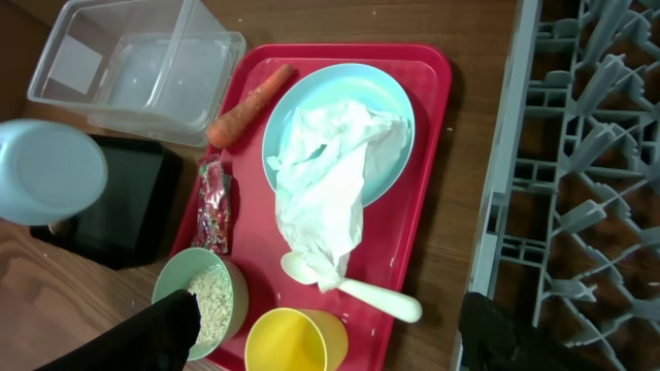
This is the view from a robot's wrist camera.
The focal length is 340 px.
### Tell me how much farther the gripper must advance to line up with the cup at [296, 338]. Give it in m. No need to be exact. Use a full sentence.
Along the gripper's pointing direction, the cup at [296, 338] lies ahead of the fingertips by 0.17 meters.

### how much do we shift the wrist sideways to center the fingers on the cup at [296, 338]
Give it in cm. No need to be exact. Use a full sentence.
The side offset from the fingertips to the cup at [296, 338] works out to 3 centimeters to the left.

